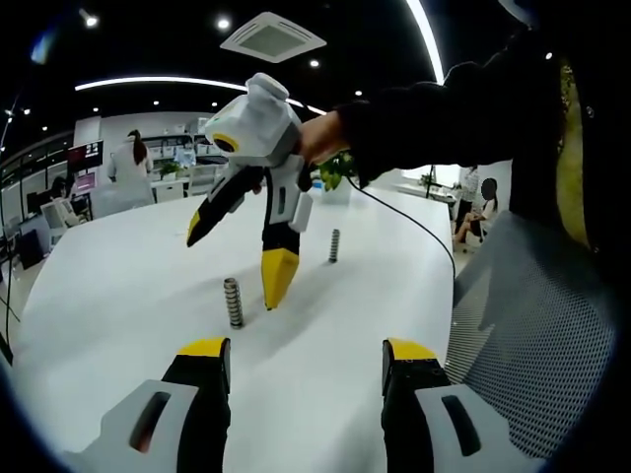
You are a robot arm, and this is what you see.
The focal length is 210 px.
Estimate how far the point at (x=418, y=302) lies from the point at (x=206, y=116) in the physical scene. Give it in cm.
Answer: They're about 645.4 cm apart.
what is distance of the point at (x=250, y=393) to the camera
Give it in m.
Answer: It's roughly 0.132 m from the lens.
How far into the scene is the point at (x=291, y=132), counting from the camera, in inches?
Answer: I'd estimate 6.8 in.
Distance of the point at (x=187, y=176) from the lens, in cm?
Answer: I'd estimate 285.0 cm.
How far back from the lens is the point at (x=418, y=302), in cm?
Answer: Roughly 26.4 cm from the viewpoint.
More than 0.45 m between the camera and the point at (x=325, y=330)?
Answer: nope
